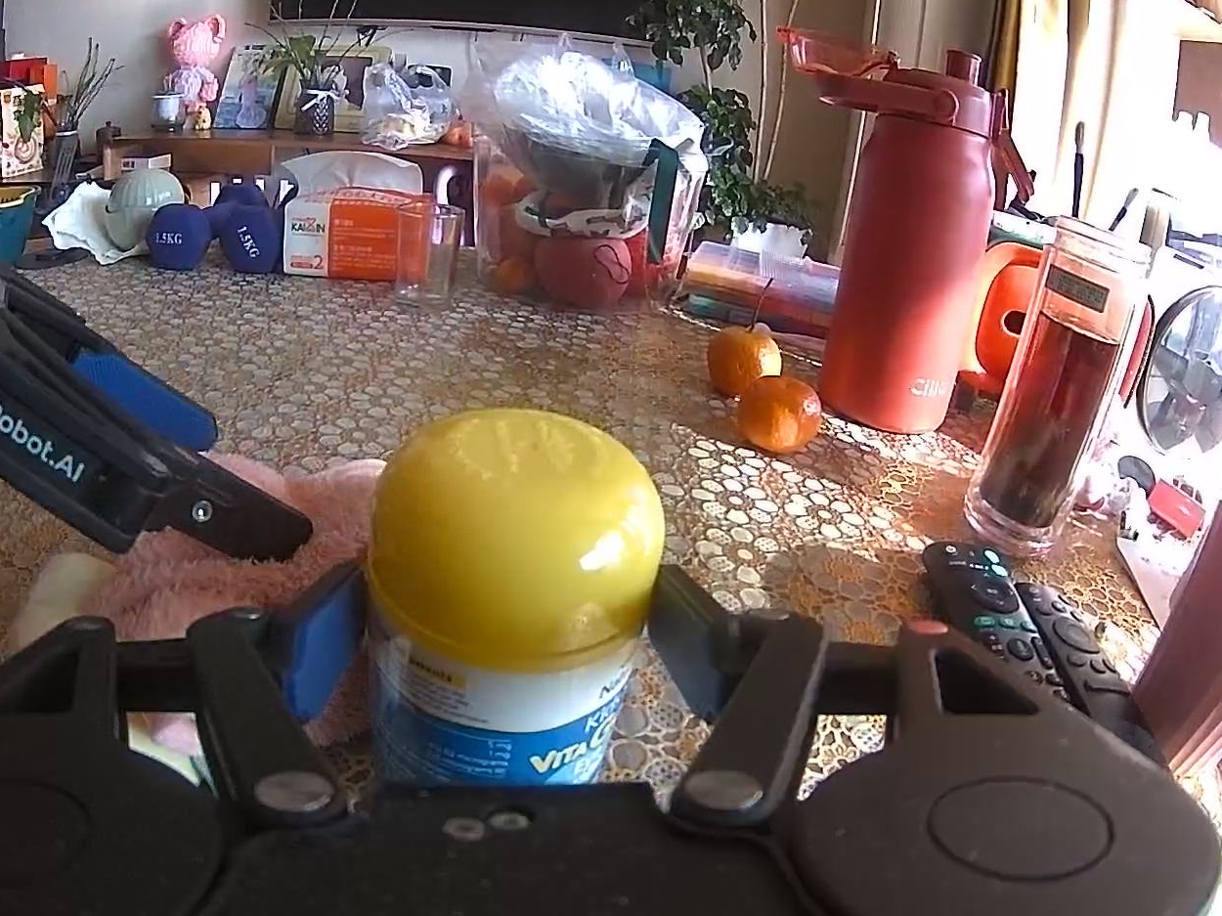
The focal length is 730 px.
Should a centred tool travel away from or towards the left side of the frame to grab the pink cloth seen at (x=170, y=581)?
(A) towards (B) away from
(A)

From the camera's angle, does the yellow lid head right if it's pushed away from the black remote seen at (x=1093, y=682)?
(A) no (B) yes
(A)

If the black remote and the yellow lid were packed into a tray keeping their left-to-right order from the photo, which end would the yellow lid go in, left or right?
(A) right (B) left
(B)

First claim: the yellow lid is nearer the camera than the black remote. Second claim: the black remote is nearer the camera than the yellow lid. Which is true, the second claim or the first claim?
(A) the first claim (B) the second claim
(A)

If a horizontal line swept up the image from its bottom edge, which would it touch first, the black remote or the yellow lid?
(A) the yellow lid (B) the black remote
(B)

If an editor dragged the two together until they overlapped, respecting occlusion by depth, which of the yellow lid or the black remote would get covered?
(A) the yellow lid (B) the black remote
(B)

